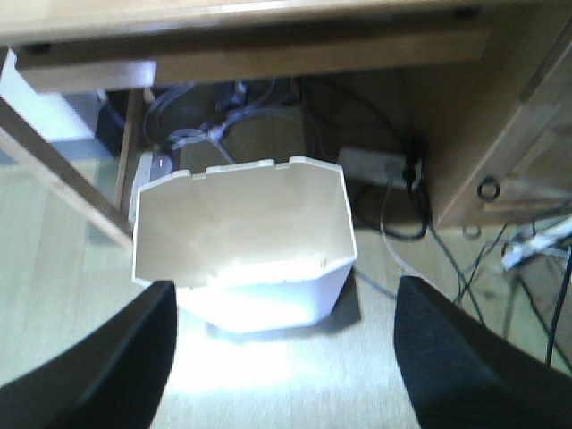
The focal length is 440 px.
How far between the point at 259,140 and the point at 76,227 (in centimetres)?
53.7

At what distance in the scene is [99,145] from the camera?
119.1 cm

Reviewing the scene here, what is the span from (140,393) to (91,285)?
1114 millimetres

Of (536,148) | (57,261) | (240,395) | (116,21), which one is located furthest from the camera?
(57,261)

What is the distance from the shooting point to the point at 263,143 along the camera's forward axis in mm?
1244

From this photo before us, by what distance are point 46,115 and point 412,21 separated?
2.922 ft

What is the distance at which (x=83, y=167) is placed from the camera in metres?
1.252

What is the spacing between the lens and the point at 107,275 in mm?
1105

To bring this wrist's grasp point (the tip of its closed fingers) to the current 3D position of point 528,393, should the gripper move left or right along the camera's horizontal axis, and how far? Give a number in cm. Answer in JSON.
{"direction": "right", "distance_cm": 3.8}

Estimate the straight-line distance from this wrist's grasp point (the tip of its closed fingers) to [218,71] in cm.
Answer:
45.2

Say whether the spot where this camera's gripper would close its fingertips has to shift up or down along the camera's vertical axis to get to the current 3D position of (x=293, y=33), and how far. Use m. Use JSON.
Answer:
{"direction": "up", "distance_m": 0.219}

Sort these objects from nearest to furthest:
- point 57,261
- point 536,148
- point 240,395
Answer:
point 536,148
point 240,395
point 57,261

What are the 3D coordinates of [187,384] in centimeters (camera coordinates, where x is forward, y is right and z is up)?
(97.9, -21.9, -40.0)

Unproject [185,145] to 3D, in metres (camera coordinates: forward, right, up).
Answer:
(1.260, -0.288, 0.162)

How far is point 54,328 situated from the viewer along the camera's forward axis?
105.5 centimetres

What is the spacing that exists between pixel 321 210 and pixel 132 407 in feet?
2.515

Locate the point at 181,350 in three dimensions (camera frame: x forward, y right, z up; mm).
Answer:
(1012, -239, -337)

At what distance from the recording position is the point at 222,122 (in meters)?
1.270

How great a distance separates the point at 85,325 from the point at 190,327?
253 millimetres

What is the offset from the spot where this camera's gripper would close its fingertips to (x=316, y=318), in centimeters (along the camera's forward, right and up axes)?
(82.2, 6.3, -21.7)

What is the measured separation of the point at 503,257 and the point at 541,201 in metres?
0.200

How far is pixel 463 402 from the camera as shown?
0.085 m

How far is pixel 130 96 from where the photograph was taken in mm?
1179

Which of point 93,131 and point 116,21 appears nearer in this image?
point 116,21

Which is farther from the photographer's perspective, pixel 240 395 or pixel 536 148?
pixel 240 395

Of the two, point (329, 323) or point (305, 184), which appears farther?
point (329, 323)

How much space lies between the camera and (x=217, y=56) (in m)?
0.506
